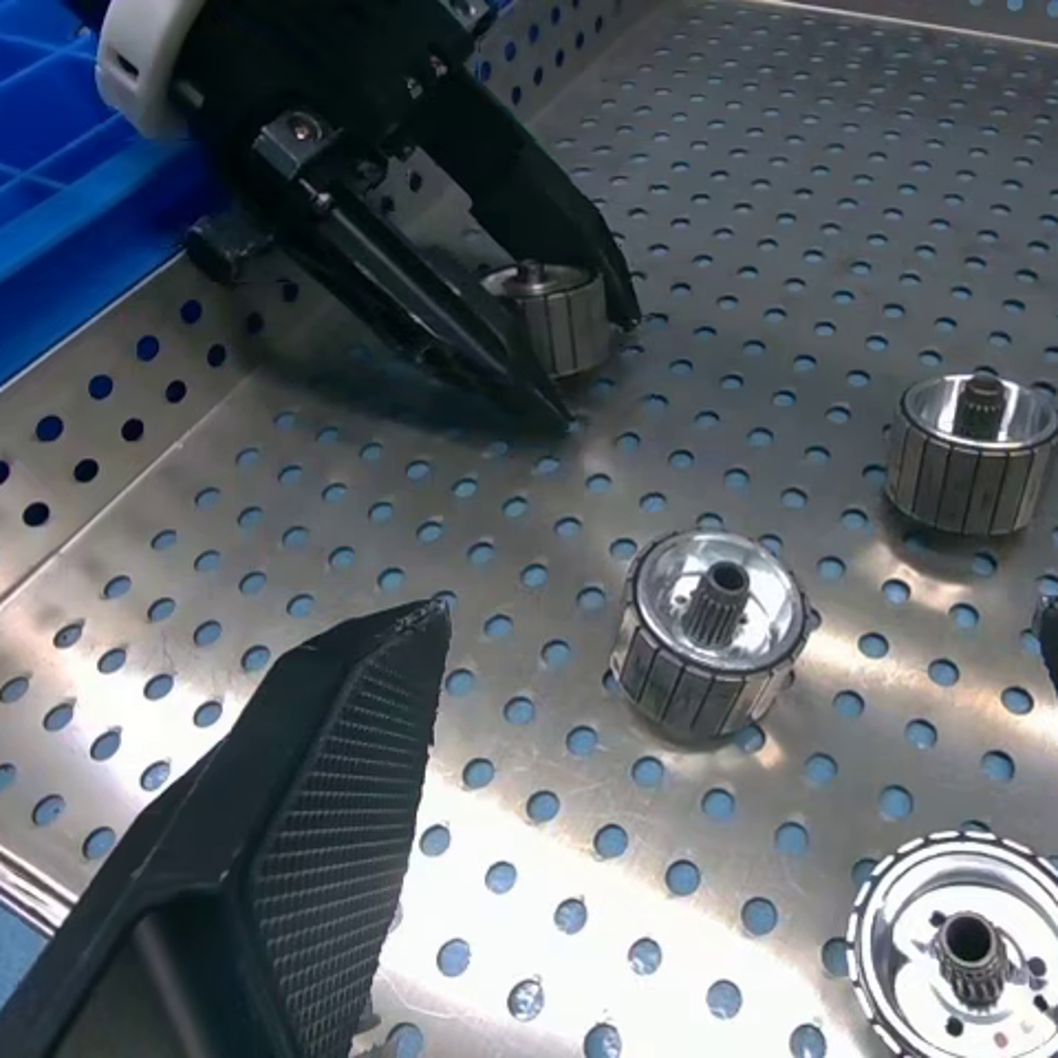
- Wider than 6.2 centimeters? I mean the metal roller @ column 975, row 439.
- no
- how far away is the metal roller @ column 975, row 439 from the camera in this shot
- around 20.5 centimeters
